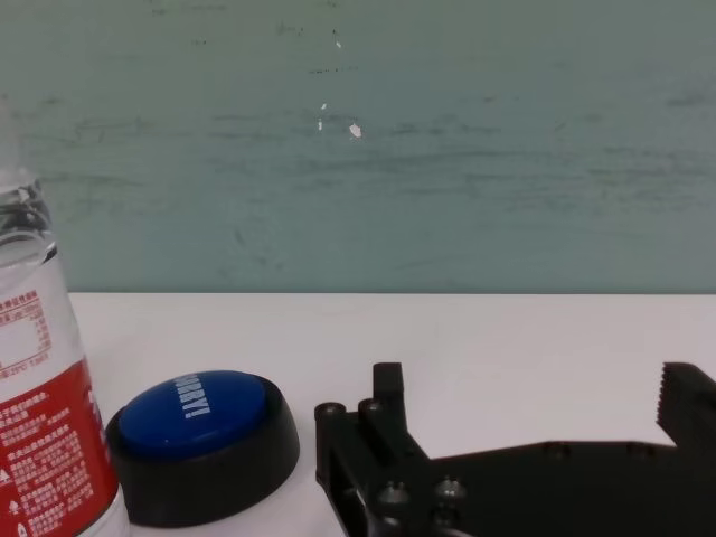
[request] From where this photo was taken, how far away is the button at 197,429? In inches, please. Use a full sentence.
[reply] Relative to the camera, the button at 197,429 sits at a depth of 11.1 in.
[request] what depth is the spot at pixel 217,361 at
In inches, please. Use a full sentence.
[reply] The spot at pixel 217,361 is at a depth of 17.0 in.
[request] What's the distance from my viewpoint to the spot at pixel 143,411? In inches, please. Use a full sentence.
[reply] Looking through the camera, the spot at pixel 143,411 is about 11.8 in away.
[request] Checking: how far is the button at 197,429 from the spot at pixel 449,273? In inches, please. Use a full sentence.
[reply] Going straight from the button at 197,429 to the spot at pixel 449,273 covers 10.3 in.
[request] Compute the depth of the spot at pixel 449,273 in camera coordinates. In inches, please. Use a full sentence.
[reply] Along the camera's viewing axis, the spot at pixel 449,273 is 19.7 in out.
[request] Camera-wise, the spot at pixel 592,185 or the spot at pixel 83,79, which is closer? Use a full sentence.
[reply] Comparing how far the spot at pixel 592,185 and the spot at pixel 83,79 are from the camera, the nearer is the spot at pixel 592,185.
